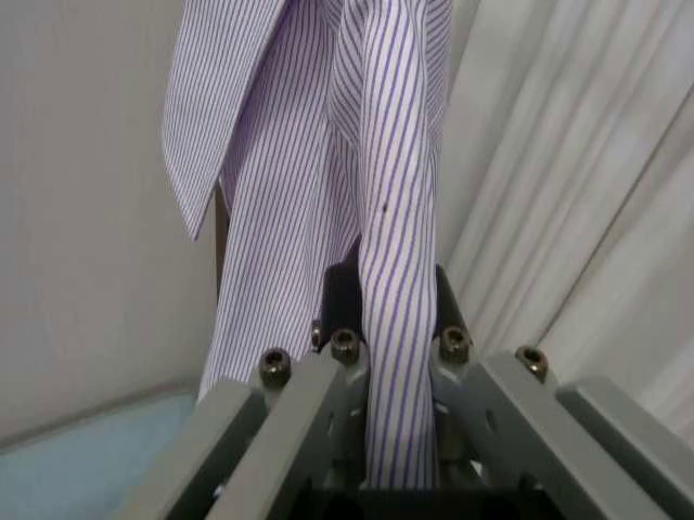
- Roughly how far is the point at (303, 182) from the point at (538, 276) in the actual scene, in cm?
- About 48cm
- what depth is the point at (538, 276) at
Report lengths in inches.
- About 21in
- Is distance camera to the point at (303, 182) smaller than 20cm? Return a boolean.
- True
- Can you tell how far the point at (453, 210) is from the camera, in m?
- About 0.61m
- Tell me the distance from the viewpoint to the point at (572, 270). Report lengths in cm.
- About 50cm
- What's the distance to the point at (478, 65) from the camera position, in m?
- About 0.55m
